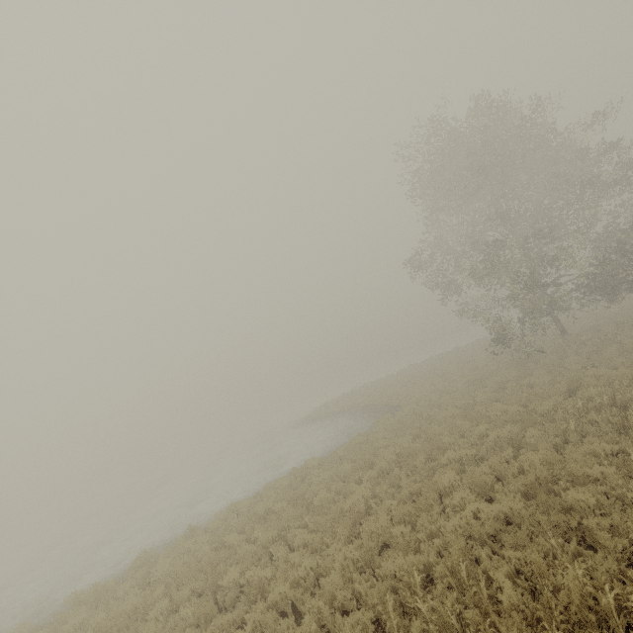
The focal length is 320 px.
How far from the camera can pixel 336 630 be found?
18.9 feet

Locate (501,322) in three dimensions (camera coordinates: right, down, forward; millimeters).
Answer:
(11783, 408, 20109)

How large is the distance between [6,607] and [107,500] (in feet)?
62.8

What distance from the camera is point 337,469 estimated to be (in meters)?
14.3

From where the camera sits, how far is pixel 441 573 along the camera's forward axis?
6262 mm

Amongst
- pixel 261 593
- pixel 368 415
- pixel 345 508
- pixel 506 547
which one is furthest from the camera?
pixel 368 415

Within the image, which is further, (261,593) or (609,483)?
(261,593)

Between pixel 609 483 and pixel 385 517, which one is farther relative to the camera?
pixel 385 517

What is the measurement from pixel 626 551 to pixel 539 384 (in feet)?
36.0

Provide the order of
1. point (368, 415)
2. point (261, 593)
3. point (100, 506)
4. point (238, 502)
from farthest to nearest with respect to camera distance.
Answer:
point (100, 506)
point (368, 415)
point (238, 502)
point (261, 593)

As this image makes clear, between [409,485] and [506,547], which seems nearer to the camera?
[506,547]

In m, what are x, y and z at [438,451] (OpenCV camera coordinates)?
(4.54, 5.02, 11.76)

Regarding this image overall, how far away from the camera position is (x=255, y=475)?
1989 cm

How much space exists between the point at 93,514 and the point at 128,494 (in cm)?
352

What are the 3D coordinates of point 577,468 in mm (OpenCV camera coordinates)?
(6140, 3577, 7457)

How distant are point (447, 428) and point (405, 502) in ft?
16.5

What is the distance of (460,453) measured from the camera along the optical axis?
10508 millimetres

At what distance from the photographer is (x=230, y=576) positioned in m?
8.51

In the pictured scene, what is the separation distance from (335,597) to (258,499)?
833 cm

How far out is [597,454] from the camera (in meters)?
8.27
